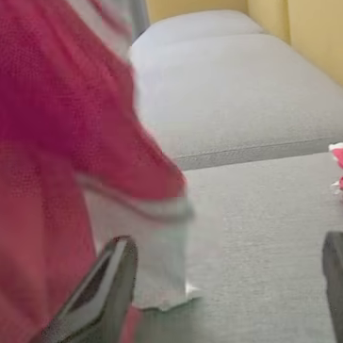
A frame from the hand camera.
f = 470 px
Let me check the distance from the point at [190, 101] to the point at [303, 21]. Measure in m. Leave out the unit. 0.732
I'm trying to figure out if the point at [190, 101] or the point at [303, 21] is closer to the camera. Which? point at [190, 101]
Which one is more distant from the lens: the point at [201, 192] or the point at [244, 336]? point at [201, 192]
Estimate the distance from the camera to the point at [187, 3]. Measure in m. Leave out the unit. 2.826
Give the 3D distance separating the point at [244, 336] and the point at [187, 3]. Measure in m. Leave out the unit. 2.794
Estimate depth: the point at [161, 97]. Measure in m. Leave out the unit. 0.871
